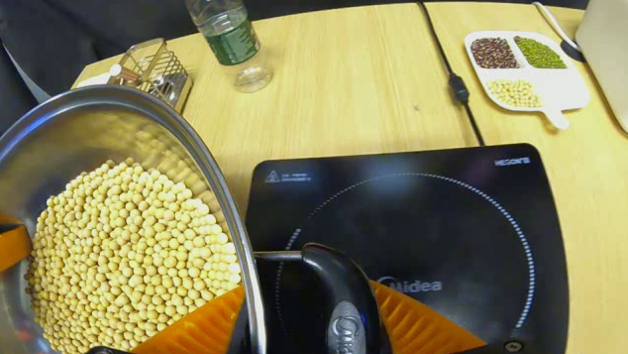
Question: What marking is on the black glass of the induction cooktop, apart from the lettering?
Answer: It has a large dotted circle marking the heating zone.

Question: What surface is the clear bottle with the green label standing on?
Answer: It's standing on a light wood-grain table.

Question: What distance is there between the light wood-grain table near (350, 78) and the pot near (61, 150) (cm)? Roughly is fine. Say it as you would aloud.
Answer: thirty-three centimetres

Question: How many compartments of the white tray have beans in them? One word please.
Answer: Three

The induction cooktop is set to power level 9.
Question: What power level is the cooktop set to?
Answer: Power level 9

